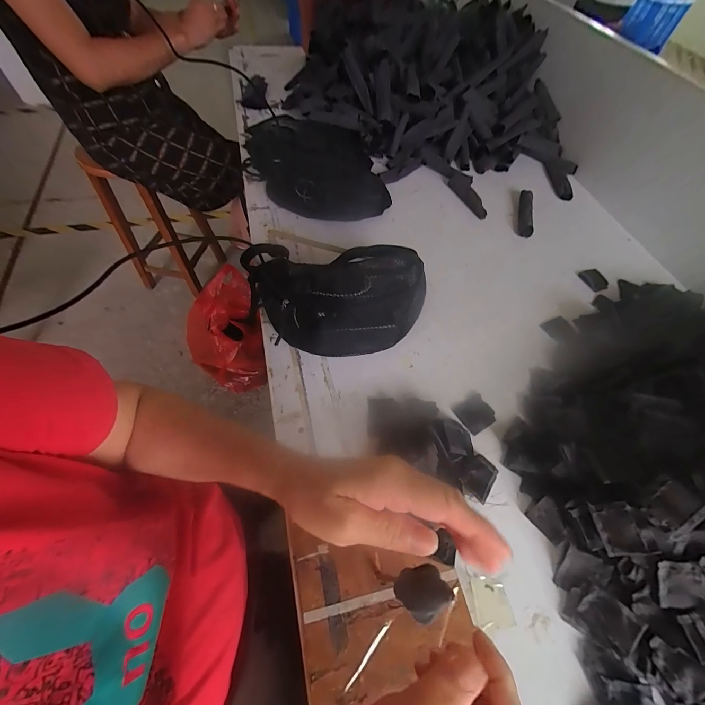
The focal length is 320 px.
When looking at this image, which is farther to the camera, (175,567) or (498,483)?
(498,483)

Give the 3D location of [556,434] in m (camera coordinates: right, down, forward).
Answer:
(0.288, 0.116, 0.449)

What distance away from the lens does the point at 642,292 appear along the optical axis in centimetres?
58.9

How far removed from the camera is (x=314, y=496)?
0.189 metres

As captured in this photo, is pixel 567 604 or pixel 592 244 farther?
pixel 592 244

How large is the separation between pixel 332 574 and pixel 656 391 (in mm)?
484

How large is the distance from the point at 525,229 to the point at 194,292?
143.1 centimetres

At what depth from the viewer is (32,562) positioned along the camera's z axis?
0.175 m

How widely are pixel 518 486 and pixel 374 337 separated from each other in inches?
11.47

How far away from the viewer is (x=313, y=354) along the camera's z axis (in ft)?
1.699

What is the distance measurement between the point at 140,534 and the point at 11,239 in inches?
96.82

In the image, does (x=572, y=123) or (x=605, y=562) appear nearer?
(x=605, y=562)

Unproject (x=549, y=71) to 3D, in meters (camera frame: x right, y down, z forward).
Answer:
(0.587, -0.836, 0.943)

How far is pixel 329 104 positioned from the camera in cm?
84.5

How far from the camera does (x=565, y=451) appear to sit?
0.410 meters

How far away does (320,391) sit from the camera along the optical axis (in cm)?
49.0

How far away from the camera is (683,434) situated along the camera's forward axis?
389mm

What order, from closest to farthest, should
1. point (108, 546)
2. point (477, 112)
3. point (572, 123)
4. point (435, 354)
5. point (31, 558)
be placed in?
point (31, 558) < point (108, 546) < point (435, 354) < point (477, 112) < point (572, 123)

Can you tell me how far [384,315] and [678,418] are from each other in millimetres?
400

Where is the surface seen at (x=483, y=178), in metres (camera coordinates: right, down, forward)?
(0.348, -0.461, 0.842)

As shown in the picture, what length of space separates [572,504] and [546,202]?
28.01 inches

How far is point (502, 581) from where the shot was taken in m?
0.377

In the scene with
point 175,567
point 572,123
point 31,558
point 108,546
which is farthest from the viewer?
point 572,123
